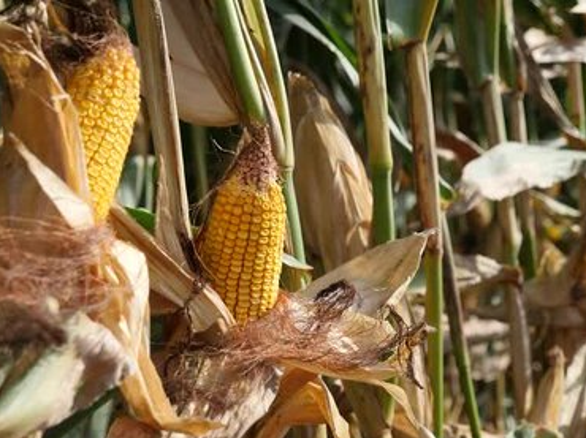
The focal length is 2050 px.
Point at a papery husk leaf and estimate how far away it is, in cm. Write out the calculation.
Location: (113, 272)
Endpoints: (8, 136), (195, 434)
Size in the image = √((195 - 8)² + (434 - 136)²) = 352 px
Physical size ≈ 26.8 cm
Distance = focal length × physical size / size in the image = 2050 × 26.8 / 352 = 156.1 cm
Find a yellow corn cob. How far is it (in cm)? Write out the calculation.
Location: (246, 234)
Endpoints: (241, 323), (252, 143)
Size in the image = √((252 - 241)² + (323 - 143)²) = 180 px
Physical size ≈ 15.0 cm
Distance = focal length × physical size / size in the image = 2050 × 15.0 / 180 = 170.8 cm
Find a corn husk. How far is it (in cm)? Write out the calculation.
Location: (328, 179)
Endpoints: (303, 76), (346, 260)
Size in the image = √((346 - 303)² + (260 - 76)²) = 189 px
Physical size ≈ 19.6 cm
Distance = focal length × physical size / size in the image = 2050 × 19.6 / 189 = 212.6 cm
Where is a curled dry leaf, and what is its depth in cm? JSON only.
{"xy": [559, 169], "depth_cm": 245.1}
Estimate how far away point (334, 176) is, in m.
2.128
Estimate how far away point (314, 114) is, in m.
2.128
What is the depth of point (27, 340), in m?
1.468
